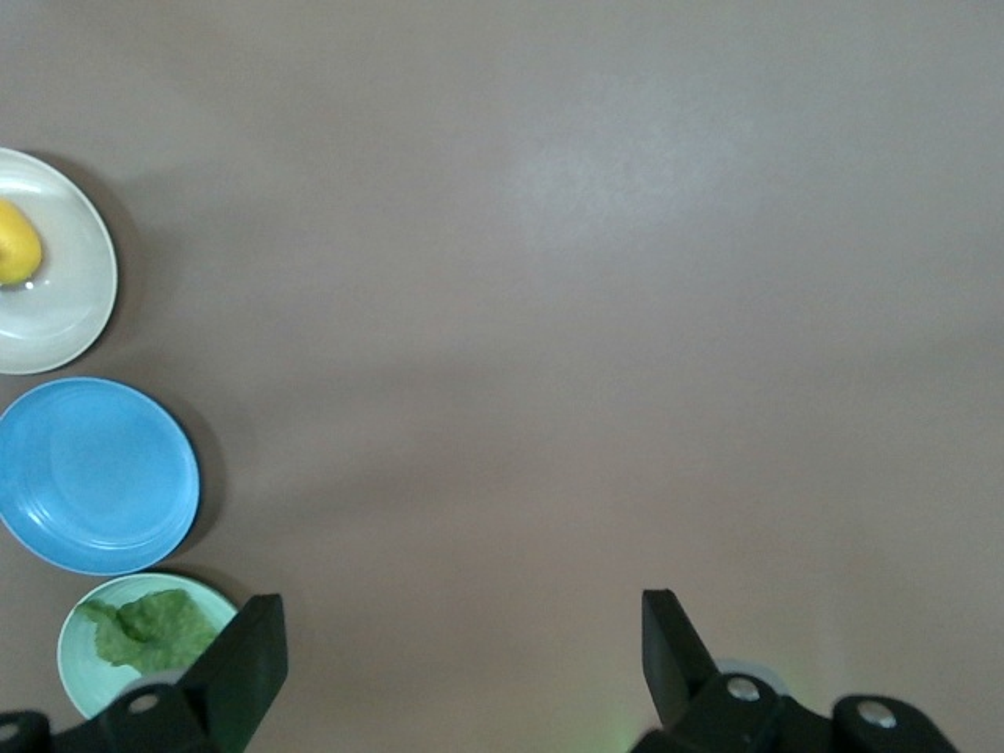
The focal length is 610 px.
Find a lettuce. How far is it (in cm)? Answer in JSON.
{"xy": [154, 634], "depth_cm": 61.6}
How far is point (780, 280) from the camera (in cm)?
56.9
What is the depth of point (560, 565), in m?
0.621
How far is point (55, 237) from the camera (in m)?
0.538
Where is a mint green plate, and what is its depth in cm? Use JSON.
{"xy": [91, 683], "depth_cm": 62.1}
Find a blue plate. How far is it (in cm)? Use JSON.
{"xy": [99, 471], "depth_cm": 58.8}
